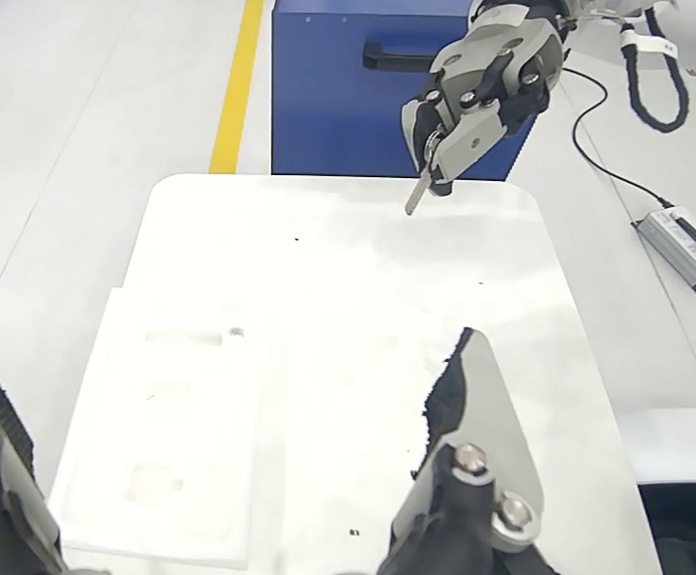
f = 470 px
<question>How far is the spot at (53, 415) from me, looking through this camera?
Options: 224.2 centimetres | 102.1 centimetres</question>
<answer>102.1 centimetres</answer>
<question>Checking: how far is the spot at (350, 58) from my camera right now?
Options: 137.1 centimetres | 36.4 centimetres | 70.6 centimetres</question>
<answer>70.6 centimetres</answer>
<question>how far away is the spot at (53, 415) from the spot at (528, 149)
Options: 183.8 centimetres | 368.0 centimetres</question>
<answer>183.8 centimetres</answer>
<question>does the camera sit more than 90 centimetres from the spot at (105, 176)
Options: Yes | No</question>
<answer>Yes</answer>
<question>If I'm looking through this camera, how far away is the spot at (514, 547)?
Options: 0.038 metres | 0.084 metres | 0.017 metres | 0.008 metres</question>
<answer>0.084 metres</answer>
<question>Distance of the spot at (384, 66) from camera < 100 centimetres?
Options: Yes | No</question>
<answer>Yes</answer>
